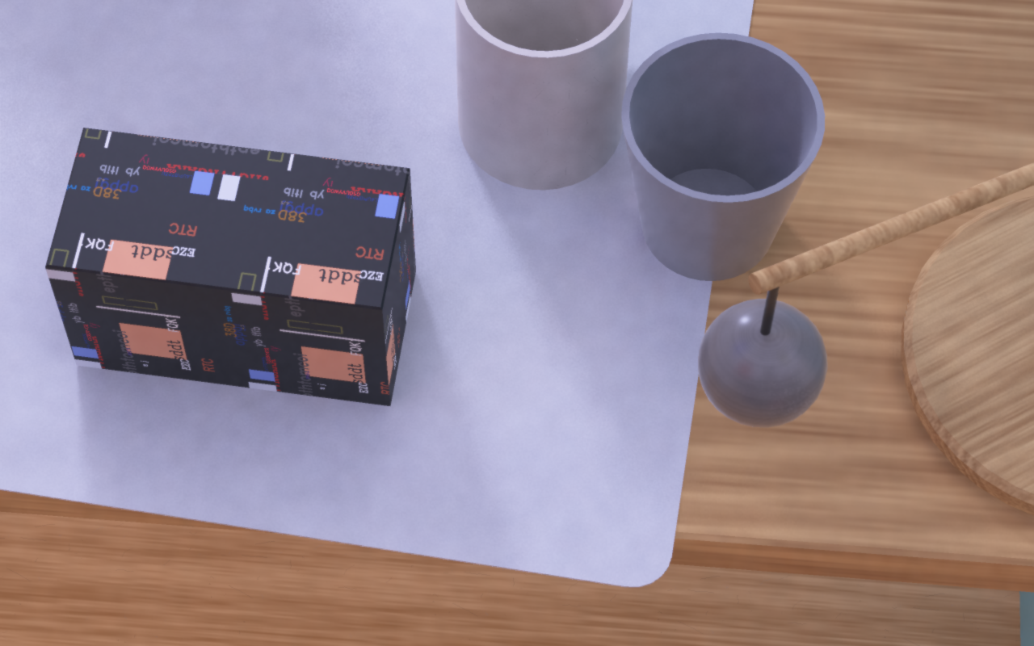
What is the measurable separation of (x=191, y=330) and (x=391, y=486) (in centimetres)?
9.9

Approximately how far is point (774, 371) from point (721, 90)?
0.230 metres

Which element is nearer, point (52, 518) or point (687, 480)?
point (687, 480)

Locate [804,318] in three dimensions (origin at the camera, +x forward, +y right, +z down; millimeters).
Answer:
(806, 94, -1)

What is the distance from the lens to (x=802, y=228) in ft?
3.365

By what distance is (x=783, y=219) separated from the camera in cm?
102.8

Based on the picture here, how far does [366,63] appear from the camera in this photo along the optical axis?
106.4 cm

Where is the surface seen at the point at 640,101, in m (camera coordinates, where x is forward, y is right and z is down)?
(0.973, 0.049, -0.088)

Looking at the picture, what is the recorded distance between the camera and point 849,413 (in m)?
0.984

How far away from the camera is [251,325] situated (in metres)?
0.939

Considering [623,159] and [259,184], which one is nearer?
[259,184]

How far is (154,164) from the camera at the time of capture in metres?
0.943

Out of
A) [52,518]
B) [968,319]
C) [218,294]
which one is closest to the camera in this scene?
[218,294]

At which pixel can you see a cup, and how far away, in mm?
[718,145], 1022 mm

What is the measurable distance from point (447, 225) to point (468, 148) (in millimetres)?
37

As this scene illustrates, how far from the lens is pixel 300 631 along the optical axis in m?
1.817

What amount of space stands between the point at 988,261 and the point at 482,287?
0.207 meters

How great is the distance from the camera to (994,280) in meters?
0.998
